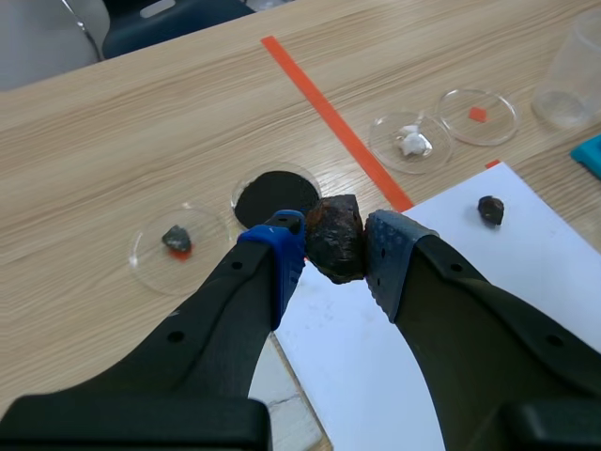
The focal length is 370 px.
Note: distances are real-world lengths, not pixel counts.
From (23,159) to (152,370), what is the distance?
0.449m

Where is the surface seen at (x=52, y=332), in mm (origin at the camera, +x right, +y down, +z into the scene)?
(-211, 84, 306)

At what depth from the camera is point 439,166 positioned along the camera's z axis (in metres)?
0.393

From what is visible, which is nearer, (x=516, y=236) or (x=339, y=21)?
(x=516, y=236)

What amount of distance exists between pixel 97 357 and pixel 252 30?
0.457 m

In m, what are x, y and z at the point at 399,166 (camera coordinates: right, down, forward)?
(0.102, -0.070, 0.393)

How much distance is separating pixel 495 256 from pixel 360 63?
0.300 m

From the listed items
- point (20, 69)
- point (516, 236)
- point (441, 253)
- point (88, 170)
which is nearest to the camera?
point (441, 253)

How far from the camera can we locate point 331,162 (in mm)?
397

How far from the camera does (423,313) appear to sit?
109mm

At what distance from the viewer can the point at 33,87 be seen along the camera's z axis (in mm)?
464

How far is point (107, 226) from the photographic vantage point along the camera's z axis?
358 millimetres

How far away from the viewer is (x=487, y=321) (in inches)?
3.21

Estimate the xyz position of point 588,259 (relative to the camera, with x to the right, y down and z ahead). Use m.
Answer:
(0.263, 0.026, 0.337)

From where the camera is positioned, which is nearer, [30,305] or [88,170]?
[30,305]

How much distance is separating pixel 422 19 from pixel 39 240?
1.836 feet

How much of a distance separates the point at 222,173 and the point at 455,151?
255mm

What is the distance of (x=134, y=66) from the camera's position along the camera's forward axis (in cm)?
48.3

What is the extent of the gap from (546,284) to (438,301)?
28.8 centimetres

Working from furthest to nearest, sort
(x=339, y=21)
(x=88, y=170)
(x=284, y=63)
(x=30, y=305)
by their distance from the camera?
(x=339, y=21), (x=284, y=63), (x=88, y=170), (x=30, y=305)

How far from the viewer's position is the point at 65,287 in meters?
0.326

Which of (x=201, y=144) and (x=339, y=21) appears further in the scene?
(x=339, y=21)

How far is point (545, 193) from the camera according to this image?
376 mm
